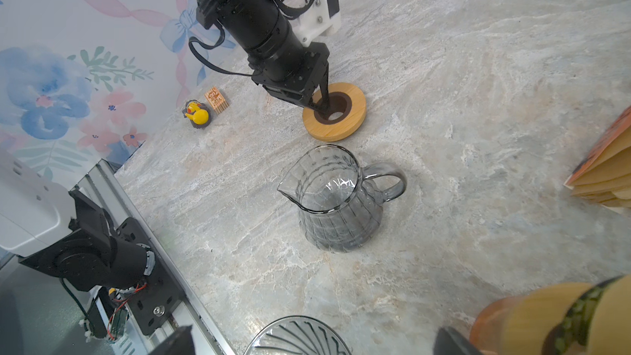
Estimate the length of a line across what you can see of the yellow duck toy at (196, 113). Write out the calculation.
True size ≈ 5.3 cm
Opposite edges: (188, 102), (205, 125)
Size in pixels = √((205 - 188)² + (125 - 102)²) = 29 px
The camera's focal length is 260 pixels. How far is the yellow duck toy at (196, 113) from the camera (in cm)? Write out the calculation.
Depth = focal length × true size / size in pixels = 260 × 5.3 / 29 = 47.5 cm
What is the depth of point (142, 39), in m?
0.53
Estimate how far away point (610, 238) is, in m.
0.25
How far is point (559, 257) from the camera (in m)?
0.26
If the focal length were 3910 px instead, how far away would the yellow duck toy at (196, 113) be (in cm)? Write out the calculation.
Depth = focal length × true size / size in pixels = 3910 × 5.3 / 29 = 714.6 cm
